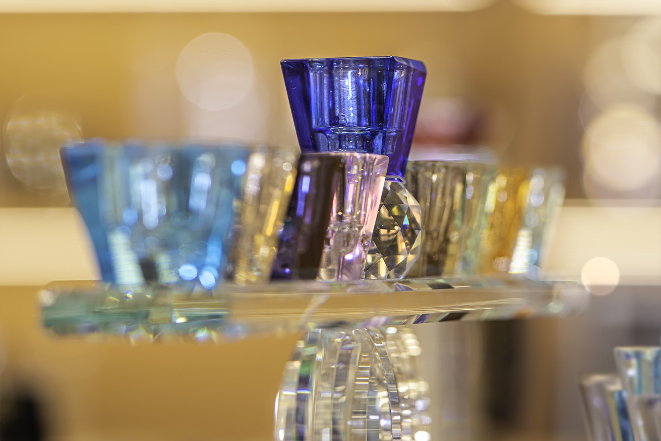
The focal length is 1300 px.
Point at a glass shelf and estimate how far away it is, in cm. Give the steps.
Pixel: (296, 304)
Endpoints: (42, 313), (585, 297)
Apparent size = sqrt((585 - 42)^2 + (313 - 297)^2) = 543 px
True size: about 26.0 cm
Depth = focal length * true size / apparent size = 1300 * 26.0 / 543 = 62.2 cm
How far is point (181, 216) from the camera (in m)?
0.66
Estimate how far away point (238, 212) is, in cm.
67.6
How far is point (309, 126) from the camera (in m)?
0.79
